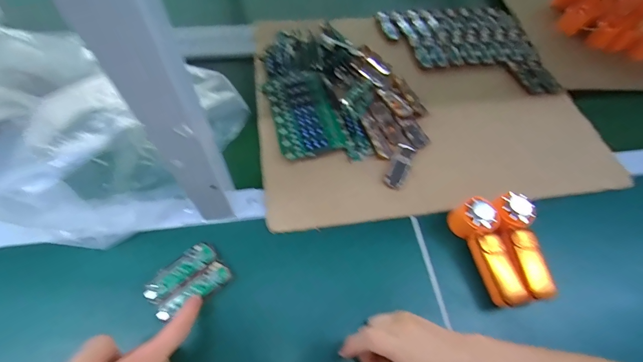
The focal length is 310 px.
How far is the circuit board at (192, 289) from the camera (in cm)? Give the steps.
Endpoints: (160, 320), (227, 266)
Physical size ≈ 9.9 cm
Apparent size = √((227 - 160)² + (320 - 266)²) = 86 px
Distance from the camera = focal length × physical size / apparent size = 310 × 9.9 / 86 = 35.7 cm
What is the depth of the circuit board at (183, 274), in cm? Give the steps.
Endpoints: (145, 298), (212, 246)
Physical size ≈ 10.0 cm
Apparent size = √((212 - 145)² + (298 - 246)²) = 85 px
Distance from the camera = focal length × physical size / apparent size = 310 × 10.0 / 85 = 36.5 cm
